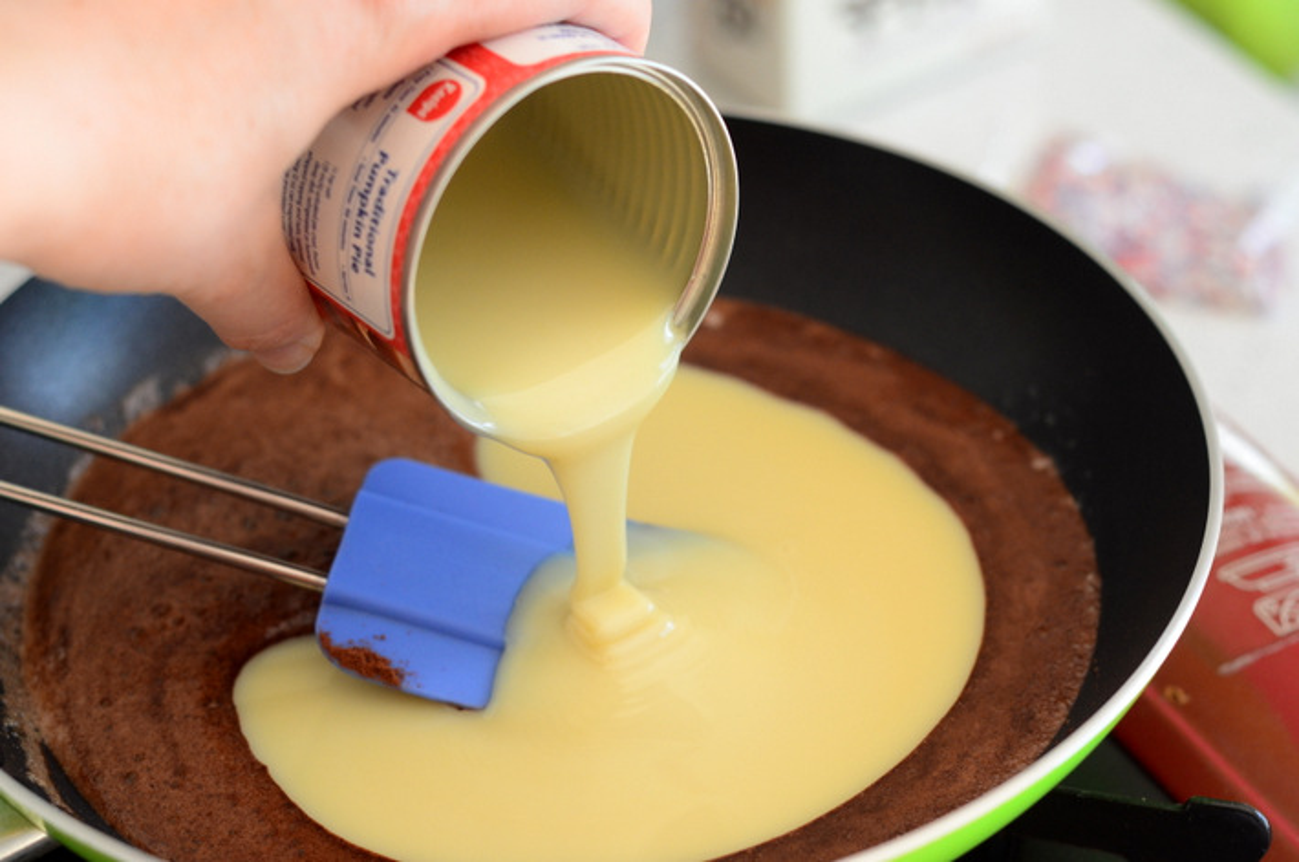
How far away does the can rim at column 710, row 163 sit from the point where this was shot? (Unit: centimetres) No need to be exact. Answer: 45 centimetres
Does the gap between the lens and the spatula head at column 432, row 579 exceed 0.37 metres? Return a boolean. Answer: true
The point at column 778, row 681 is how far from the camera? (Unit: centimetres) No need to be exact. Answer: 50 centimetres
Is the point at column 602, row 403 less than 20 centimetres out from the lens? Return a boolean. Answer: false
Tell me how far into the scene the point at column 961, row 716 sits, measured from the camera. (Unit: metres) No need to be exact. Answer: 0.48 metres
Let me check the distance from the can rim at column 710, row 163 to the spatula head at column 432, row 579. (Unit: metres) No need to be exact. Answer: 0.13 metres
